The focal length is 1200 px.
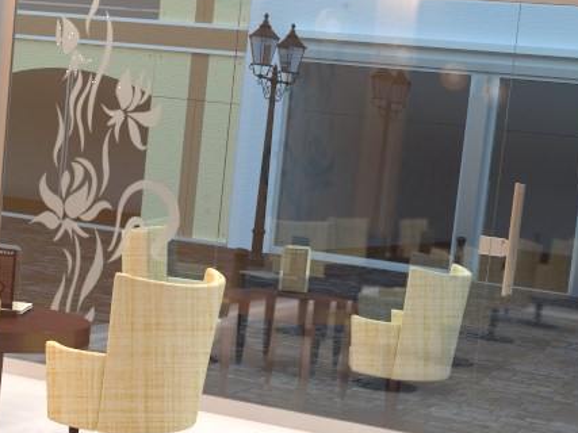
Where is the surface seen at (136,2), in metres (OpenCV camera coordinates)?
(-0.90, -1.27, 7.32)

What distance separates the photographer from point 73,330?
541 cm

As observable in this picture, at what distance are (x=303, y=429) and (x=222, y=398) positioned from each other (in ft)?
1.79

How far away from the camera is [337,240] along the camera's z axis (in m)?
6.81

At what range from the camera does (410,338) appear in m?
6.63

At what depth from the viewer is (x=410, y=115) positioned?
261 inches

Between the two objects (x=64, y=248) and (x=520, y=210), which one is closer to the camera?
(x=520, y=210)

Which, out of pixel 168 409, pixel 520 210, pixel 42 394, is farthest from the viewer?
pixel 42 394

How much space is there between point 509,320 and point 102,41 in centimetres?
299

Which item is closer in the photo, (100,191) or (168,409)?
(168,409)

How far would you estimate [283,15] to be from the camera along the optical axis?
694 cm

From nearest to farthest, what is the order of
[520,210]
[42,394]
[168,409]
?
[168,409]
[520,210]
[42,394]

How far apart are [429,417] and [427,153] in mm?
1461

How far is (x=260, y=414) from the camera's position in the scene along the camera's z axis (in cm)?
699

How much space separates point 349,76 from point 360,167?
51 cm

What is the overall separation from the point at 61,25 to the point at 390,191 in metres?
2.36

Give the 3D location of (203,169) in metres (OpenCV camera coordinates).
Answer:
(-0.50, -0.27, 7.15)

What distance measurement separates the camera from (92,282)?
7451 millimetres

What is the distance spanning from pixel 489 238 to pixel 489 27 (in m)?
1.13

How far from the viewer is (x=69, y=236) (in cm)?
752

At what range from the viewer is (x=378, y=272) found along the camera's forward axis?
6708mm

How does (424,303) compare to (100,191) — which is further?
(100,191)

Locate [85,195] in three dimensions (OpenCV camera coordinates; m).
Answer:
(-1.24, -0.12, 7.47)
